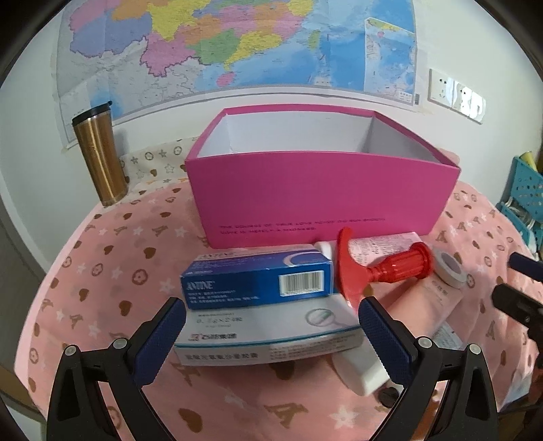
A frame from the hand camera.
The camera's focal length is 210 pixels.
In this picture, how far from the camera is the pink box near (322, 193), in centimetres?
It's 17.9 centimetres away.
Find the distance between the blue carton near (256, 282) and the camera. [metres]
Maybe 0.139 metres.
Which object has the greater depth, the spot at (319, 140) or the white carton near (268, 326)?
Looks like the spot at (319, 140).
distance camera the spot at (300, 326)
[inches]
Its depth is about 4.7 inches.
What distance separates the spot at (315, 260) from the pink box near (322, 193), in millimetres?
They're about 66 millimetres apart.
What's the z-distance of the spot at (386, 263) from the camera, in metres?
Roughly 0.160 metres.
